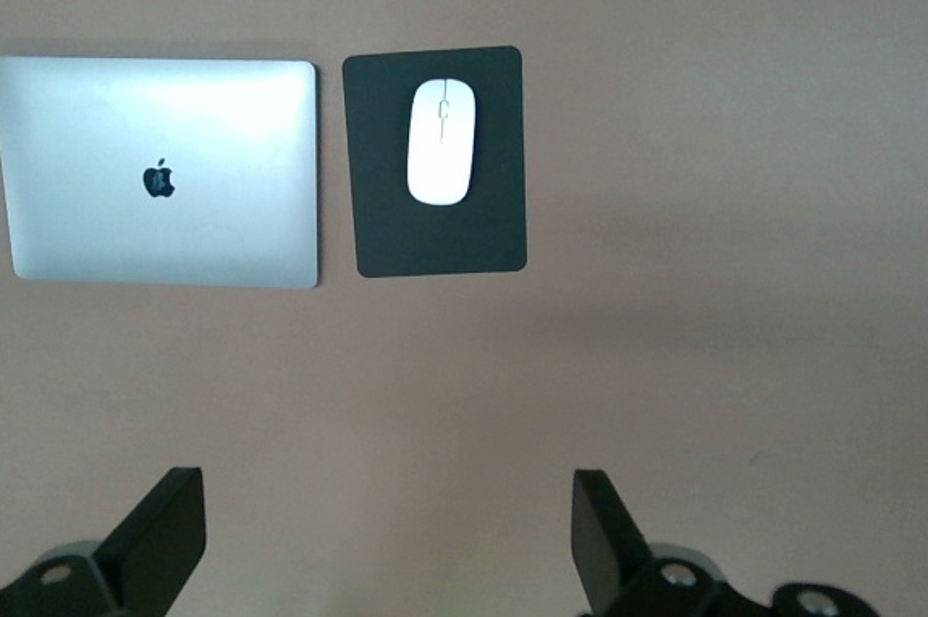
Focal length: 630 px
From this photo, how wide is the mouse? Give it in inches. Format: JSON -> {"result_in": 2.3}
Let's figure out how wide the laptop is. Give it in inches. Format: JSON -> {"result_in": 8.3}
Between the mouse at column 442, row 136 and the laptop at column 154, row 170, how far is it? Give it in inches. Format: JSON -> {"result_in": 10.8}
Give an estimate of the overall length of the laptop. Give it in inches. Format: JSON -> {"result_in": 12.0}
